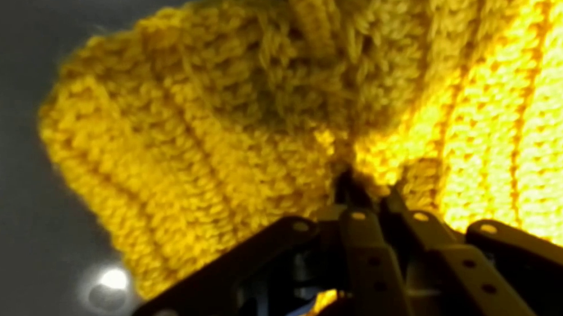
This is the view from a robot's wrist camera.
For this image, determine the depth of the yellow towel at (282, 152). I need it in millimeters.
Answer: 149 millimeters
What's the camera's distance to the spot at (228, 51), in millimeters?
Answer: 138 millimeters
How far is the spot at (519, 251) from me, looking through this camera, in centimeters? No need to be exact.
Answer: 11 centimeters
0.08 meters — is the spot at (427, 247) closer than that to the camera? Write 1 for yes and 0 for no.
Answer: 0
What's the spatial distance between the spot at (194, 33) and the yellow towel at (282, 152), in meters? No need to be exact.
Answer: 0.05 meters
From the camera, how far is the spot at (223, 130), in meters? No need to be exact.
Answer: 0.15 meters
